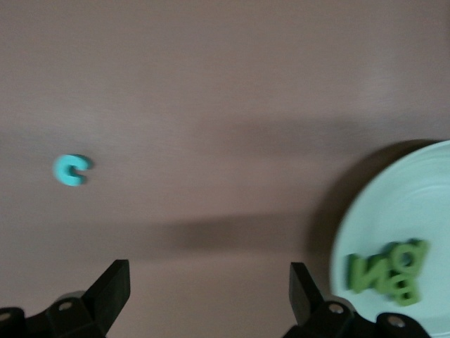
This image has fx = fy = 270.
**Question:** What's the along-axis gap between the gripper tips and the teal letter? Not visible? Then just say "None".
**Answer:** 6.2 centimetres.

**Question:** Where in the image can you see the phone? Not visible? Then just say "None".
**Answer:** None

